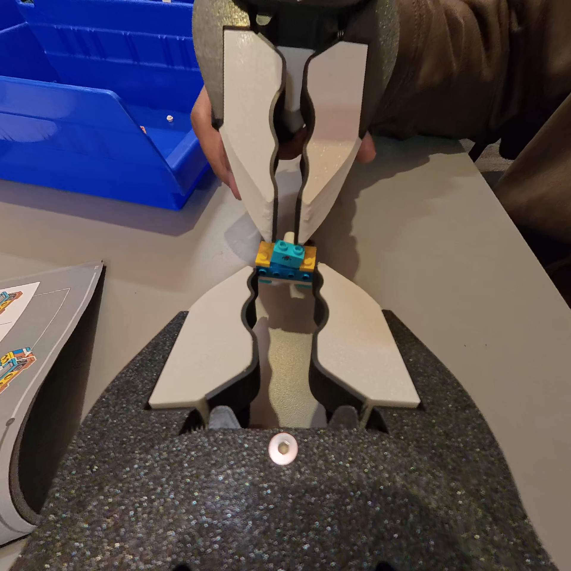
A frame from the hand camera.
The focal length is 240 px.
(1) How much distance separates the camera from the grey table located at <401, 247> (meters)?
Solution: Roughly 0.216 m from the viewpoint.
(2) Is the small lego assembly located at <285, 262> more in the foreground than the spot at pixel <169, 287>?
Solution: yep
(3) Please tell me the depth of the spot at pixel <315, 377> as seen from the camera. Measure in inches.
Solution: Close to 2.9 in.
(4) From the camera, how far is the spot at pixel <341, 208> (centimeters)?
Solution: Depth: 24.2 cm.
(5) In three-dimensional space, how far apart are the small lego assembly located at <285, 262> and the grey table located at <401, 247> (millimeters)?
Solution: Around 140 mm.
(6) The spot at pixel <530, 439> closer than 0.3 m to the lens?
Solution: yep
